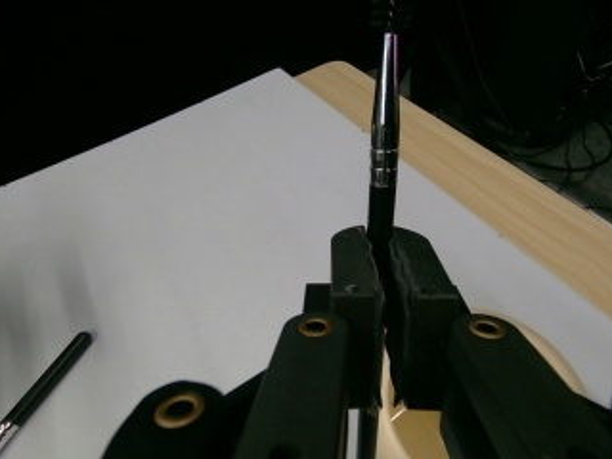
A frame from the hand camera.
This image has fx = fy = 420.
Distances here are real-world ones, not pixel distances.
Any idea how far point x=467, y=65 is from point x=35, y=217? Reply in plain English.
Measured in 3D, the distance from point x=467, y=65 to point x=35, y=217 is 1311 mm.
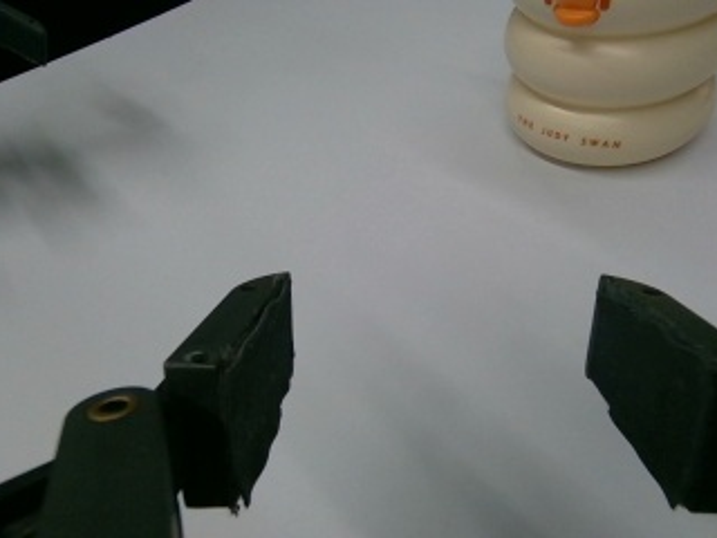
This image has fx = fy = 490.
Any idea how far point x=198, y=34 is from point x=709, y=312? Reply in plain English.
Measured in 3D, the distance from point x=198, y=34 to point x=709, y=312 is 503 mm.
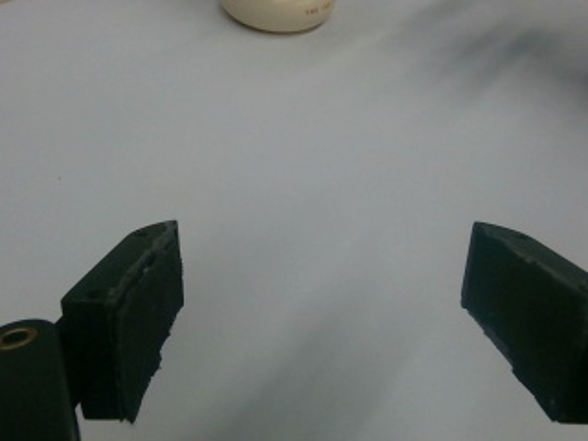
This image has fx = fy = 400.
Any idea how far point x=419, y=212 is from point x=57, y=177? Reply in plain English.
Measured in 3D, the distance from point x=419, y=212 to point x=57, y=177 is 209 mm.
